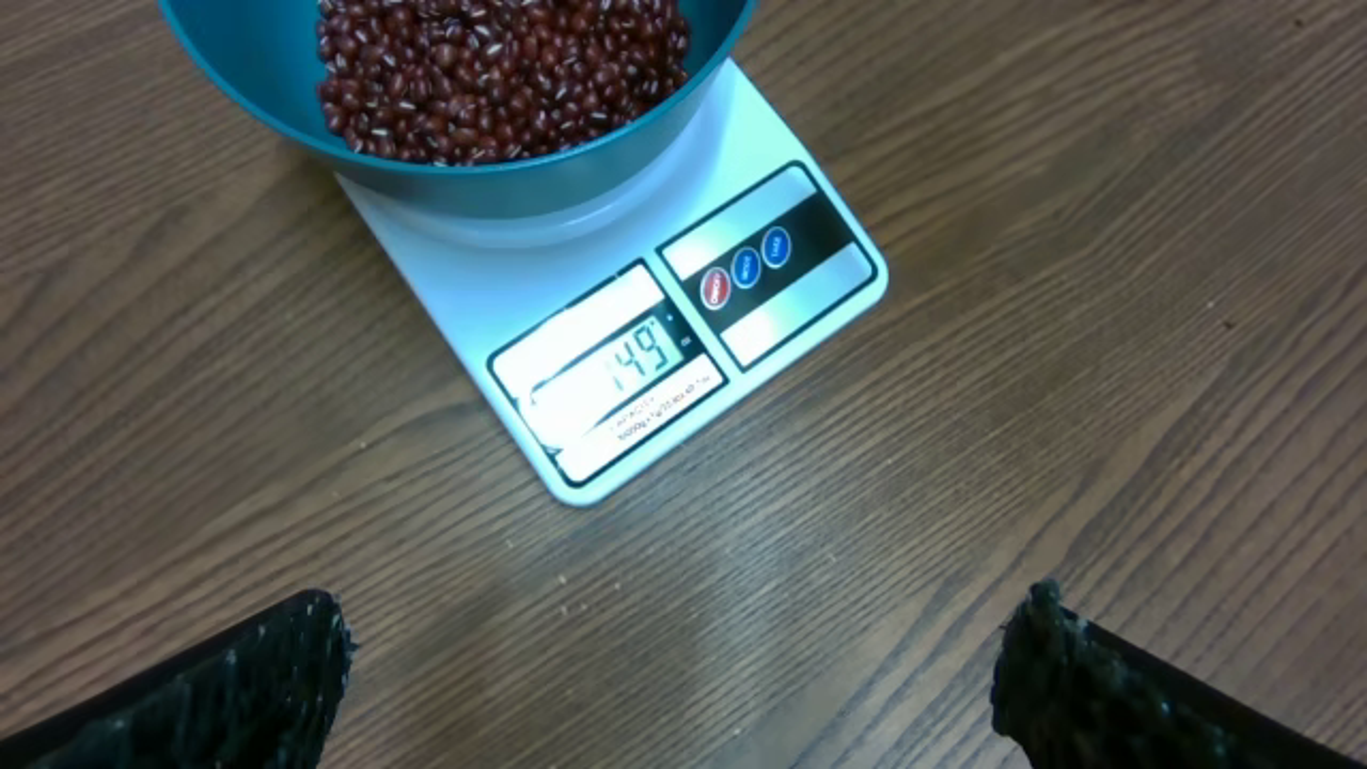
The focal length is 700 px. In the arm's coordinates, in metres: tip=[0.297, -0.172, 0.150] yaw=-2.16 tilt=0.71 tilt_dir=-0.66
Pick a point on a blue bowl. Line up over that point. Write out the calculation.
Blue bowl: at (248, 39)
Going straight down, the gripper lands at: (653, 592)
Offset right in the picture ≈ -0.126 m
Offset up in the picture ≈ 0.158 m
Picture right, in the arm's axes = (cos(yaw), sin(yaw)) = (cos(-2.16), sin(-2.16)) = (-0.556, -0.831)
Picture up, in the arm's axes = (-sin(yaw), cos(yaw)) = (0.831, -0.556)
Move = offset right × picture right + offset up × picture up = -0.126 × (-0.556, -0.831) + 0.158 × (0.831, -0.556) = (0.201, 0.017) m
Goal = tip + move = (0.297, -0.172) + (0.201, 0.017) = (0.498, -0.155) m
Distance to move = √(0.201² + 0.017²) = 0.202 m
Lined up before moving (within 0.02 m)? 0.202 ≥ 0.02, so no
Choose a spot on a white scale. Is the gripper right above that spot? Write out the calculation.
White scale: at (624, 308)
Going straight down, the gripper lands at: (653, 592)
Offset right in the picture ≈ -0.013 m
Offset up in the picture ≈ 0.098 m
Picture right, in the arm's axes = (cos(yaw), sin(yaw)) = (cos(-2.16), sin(-2.16)) = (-0.556, -0.831)
Picture up, in the arm's axes = (-sin(yaw), cos(yaw)) = (0.831, -0.556)
Move = offset right × picture right + offset up × picture up = -0.013 × (-0.556, -0.831) + 0.098 × (0.831, -0.556) = (0.089, -0.044) m
Goal = tip + move = (0.297, -0.172) + (0.089, -0.044) = (0.386, -0.216) m
Distance to move = √(0.089² + (-0.044)²) = 0.099 m
Lined up (within 0.02 m)? 0.099 ≥ 0.02, so no
